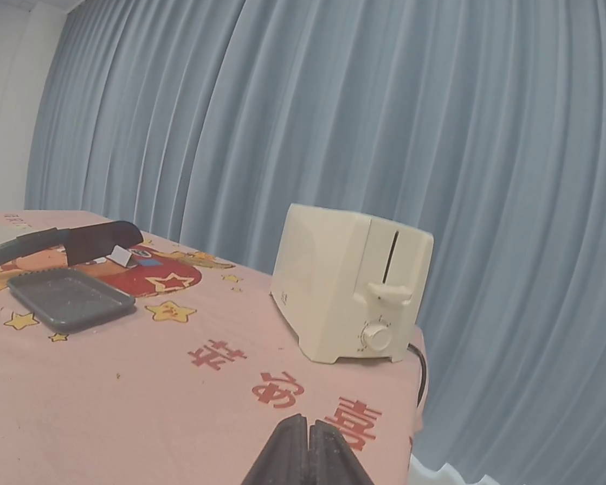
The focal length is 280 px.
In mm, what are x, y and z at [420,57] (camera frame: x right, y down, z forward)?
(436, -715, 930)

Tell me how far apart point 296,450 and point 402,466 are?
0.143m

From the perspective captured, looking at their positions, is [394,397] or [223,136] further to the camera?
[223,136]

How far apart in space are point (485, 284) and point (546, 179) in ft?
1.355

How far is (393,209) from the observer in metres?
0.991

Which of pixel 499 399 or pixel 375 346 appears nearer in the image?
pixel 375 346

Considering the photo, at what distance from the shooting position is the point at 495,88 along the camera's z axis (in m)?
0.817

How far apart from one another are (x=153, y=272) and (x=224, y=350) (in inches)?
10.25

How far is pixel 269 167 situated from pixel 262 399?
1.043 m

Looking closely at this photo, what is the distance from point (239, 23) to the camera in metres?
1.193

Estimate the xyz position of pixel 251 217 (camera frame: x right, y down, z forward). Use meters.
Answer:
(-0.230, -0.112, 1.249)

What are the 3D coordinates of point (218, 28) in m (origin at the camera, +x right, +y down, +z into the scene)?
(-0.445, -1.137, 1.279)

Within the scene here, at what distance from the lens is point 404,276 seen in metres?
0.292

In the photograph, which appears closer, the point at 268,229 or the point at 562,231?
the point at 562,231

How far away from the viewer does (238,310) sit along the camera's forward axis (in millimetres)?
368

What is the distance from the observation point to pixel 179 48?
1404 mm

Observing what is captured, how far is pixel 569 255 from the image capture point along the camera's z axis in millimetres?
718

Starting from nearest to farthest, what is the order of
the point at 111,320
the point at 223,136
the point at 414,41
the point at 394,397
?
the point at 394,397
the point at 111,320
the point at 414,41
the point at 223,136

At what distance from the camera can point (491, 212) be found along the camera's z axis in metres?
0.830

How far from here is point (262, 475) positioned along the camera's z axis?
0.056m

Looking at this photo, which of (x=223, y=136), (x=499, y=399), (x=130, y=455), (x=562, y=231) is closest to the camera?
(x=130, y=455)

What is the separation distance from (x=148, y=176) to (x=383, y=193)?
1278 mm

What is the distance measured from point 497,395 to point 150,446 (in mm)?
1151
